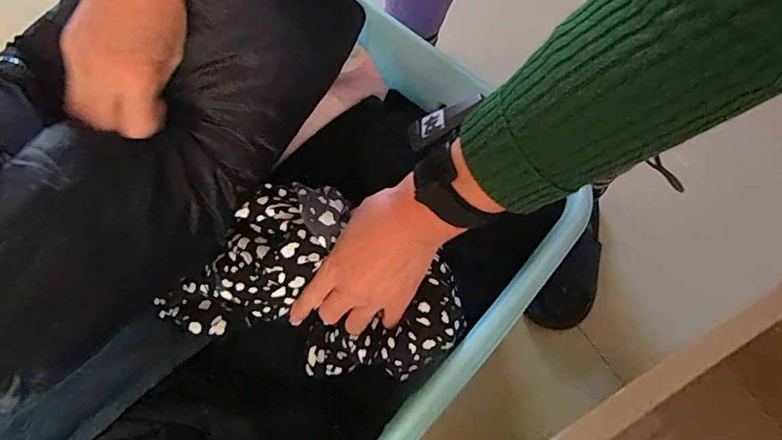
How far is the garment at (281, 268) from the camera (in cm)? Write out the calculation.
Opposite edges: (155, 302), (464, 328)
True span: about 28.4 cm
Apparent span = sqrt((464 - 155)^2 + (328 - 302)^2) = 310 px
Focal length: about 470 px
Distance from the camera = focal length * true span / apparent span = 470 * 28.4 / 310 = 43.1 cm
